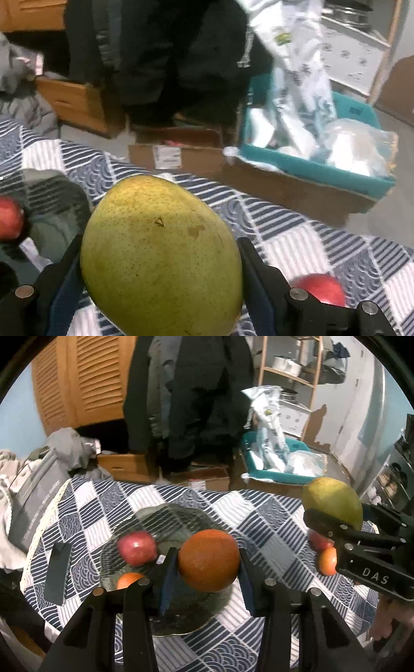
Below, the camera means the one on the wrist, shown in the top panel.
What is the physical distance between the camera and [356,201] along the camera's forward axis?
50.1cm

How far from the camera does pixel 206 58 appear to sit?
1.858 feet

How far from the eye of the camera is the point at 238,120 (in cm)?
55.9

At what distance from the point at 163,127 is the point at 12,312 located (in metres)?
0.777

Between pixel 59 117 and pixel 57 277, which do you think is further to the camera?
pixel 59 117

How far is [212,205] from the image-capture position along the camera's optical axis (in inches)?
13.44

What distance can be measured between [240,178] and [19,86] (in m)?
0.825

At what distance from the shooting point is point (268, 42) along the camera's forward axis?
0.419m

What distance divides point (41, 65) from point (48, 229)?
807 millimetres

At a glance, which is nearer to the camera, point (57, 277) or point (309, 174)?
point (57, 277)

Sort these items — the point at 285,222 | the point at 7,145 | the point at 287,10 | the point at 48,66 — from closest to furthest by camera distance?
the point at 285,222
the point at 7,145
the point at 287,10
the point at 48,66

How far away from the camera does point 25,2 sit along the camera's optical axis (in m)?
0.559

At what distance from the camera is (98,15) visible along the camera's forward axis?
47.7 cm

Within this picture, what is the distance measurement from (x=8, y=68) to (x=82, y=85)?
0.865 feet

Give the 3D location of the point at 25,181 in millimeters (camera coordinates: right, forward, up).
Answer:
(-278, 338, -21)

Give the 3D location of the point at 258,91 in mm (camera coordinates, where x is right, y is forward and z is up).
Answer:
(125, 596, 179)

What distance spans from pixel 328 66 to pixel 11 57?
962 mm

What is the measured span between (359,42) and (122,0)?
56.4cm

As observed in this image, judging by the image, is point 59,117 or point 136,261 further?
point 59,117

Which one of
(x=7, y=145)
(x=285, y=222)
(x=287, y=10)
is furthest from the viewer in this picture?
(x=287, y=10)

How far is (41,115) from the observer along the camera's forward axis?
0.822 m

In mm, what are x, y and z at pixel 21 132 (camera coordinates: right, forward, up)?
(-329, 384, 66)

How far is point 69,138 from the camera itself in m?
0.900
